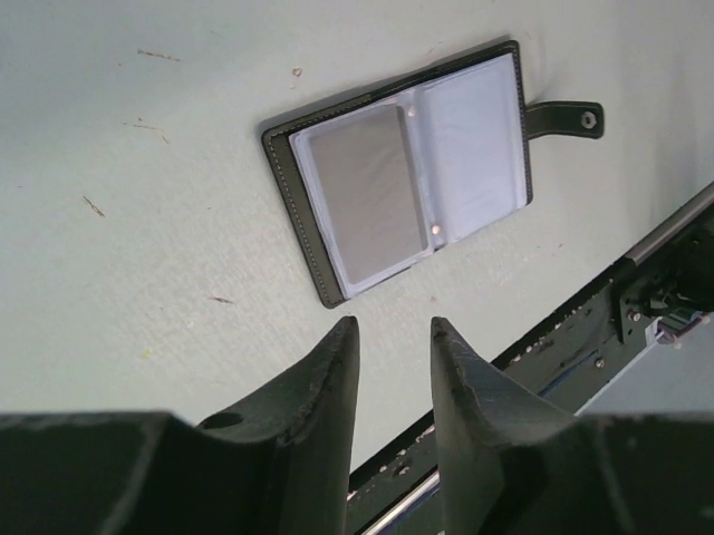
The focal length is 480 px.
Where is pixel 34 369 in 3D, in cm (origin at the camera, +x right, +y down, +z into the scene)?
(-14.0, 4.4, 22.0)

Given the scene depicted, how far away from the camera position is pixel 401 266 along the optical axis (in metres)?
0.281

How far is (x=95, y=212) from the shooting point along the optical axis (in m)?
0.208

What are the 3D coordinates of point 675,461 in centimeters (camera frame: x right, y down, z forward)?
(2.1, 1.3, 2.9)

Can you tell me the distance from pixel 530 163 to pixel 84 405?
0.288 metres

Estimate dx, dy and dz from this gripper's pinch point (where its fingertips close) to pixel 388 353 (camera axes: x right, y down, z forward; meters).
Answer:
(0.010, 0.038, 0.164)

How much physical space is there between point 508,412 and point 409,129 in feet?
0.668

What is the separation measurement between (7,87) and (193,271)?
0.320ft

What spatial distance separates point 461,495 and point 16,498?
2.36 inches

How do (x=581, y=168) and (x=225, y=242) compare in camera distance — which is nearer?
(x=225, y=242)

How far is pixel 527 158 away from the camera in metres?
0.299

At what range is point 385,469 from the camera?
351 mm

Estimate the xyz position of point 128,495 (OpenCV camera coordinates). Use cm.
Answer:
(-1.4, 1.5, 3.2)

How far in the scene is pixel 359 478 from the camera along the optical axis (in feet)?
1.126

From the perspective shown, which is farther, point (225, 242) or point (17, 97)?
point (225, 242)

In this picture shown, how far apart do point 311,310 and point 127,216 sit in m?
0.105

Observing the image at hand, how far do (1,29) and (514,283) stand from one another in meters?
0.307

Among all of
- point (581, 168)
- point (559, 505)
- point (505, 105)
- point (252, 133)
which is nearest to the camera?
point (559, 505)

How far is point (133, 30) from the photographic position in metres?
0.191

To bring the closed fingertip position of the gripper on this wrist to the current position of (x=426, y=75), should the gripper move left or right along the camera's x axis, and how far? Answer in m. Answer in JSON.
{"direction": "right", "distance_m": 0.025}

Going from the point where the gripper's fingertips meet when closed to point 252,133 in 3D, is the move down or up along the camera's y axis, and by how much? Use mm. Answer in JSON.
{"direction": "up", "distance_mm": 80}

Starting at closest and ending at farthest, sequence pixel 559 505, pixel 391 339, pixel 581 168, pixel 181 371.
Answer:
pixel 559 505 → pixel 181 371 → pixel 391 339 → pixel 581 168

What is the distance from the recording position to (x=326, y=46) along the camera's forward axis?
0.225 meters

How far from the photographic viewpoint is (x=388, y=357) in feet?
1.031

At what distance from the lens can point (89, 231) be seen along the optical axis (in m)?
0.210

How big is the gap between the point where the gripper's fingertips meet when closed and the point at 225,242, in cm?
11.9

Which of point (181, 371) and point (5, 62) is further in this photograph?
point (181, 371)
